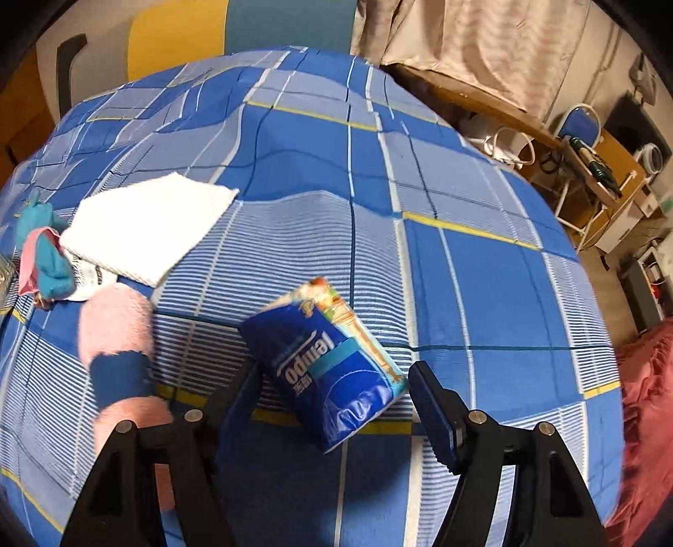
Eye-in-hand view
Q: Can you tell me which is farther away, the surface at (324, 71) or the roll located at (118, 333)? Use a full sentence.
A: Of the surface at (324, 71) and the roll located at (118, 333), the more distant from the viewpoint is the surface at (324, 71).
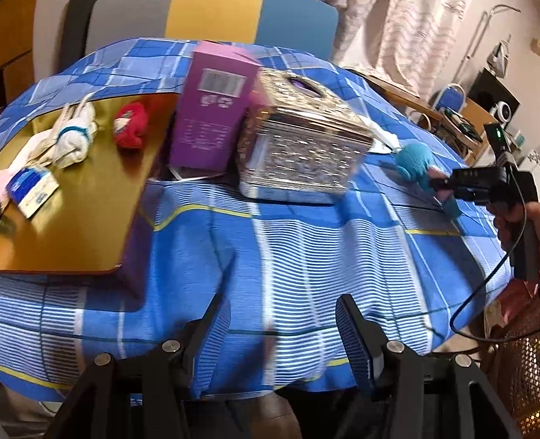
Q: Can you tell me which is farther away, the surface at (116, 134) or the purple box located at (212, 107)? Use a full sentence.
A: Of the surface at (116, 134) and the purple box located at (212, 107), the more distant from the viewpoint is the surface at (116, 134).
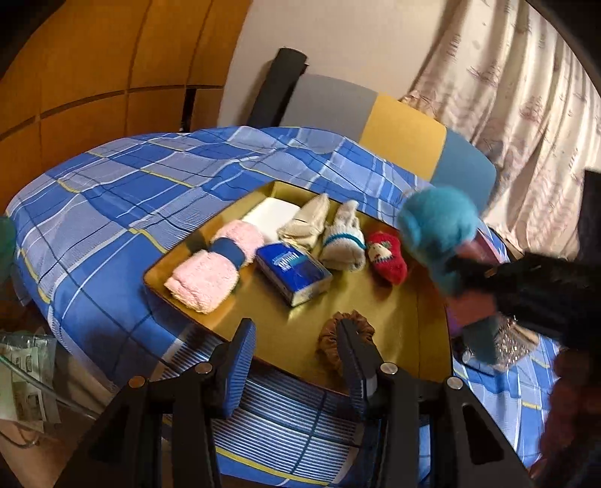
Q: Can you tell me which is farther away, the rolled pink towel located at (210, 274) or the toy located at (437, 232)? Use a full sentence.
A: Of the rolled pink towel located at (210, 274) and the toy located at (437, 232), the more distant from the viewpoint is the rolled pink towel.
